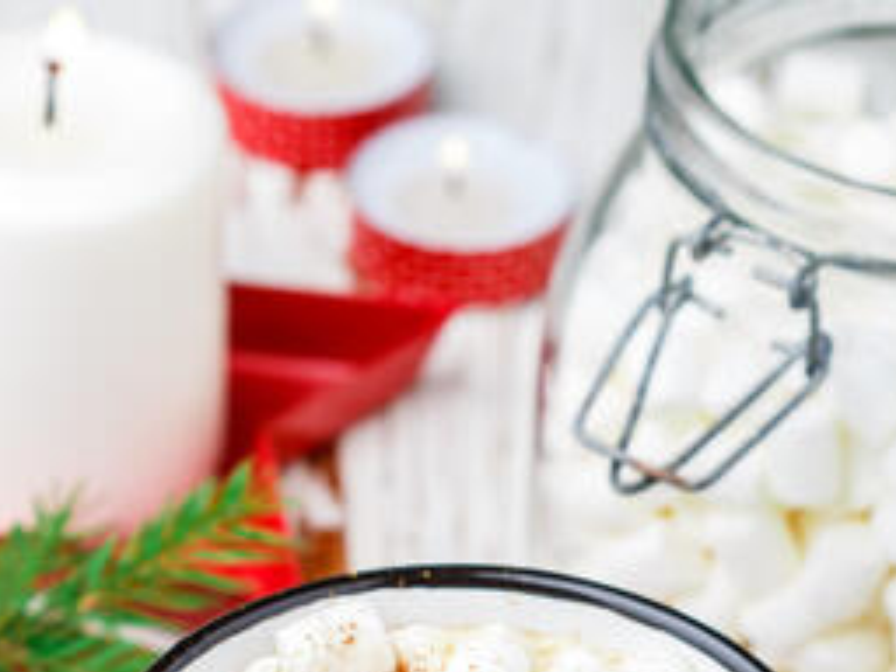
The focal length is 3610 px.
Q1. Is the metal clasp on jar located at 750,400 nearer the camera than the red tea light candle located at 456,211, or is it the reverse?
A1. the metal clasp on jar

Q2. Can the hand, opened 22 mm, get around the red tea light candle located at 456,211? Answer yes or no.
A2. no

Q3. The metal clasp on jar located at 750,400 less wide than 40 mm? Answer yes or no.
A3. yes

